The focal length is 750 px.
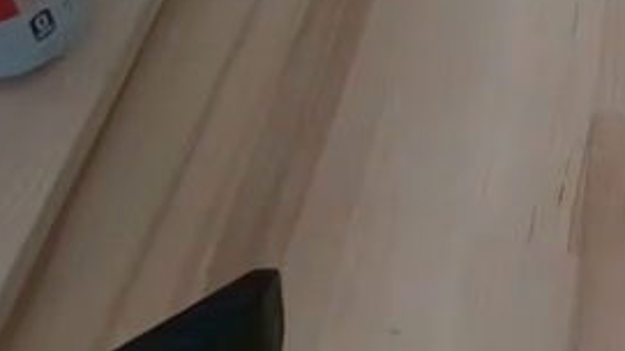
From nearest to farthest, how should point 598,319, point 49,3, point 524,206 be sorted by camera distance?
point 49,3, point 598,319, point 524,206

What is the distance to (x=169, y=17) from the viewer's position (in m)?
0.344

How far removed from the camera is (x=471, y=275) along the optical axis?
0.288 metres

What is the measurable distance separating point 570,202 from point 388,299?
0.294 ft

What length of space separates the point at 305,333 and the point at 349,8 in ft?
0.509

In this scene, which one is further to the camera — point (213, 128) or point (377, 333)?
point (213, 128)

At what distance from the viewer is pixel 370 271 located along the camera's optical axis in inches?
11.37

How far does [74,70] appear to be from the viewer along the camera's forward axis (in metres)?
0.277

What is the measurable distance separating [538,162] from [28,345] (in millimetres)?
207

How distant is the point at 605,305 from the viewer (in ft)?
0.925

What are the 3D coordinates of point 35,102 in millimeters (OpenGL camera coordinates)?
(-91, 24, -271)

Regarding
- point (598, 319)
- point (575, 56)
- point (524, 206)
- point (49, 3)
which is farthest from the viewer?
point (575, 56)

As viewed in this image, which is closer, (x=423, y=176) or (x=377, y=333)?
(x=377, y=333)

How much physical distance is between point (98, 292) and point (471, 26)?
198 millimetres

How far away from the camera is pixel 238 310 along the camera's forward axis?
88mm

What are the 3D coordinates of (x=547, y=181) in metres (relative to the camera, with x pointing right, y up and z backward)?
(0.100, -0.002, -0.308)

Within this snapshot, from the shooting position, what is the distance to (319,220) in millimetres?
298

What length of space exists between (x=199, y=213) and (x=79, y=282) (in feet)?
0.159

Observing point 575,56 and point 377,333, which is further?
point 575,56

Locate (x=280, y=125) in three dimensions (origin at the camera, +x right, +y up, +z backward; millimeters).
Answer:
(-12, 21, -319)

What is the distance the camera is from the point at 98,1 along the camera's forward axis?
0.292 meters

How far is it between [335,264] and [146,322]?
7.1cm

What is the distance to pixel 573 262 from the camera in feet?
0.953
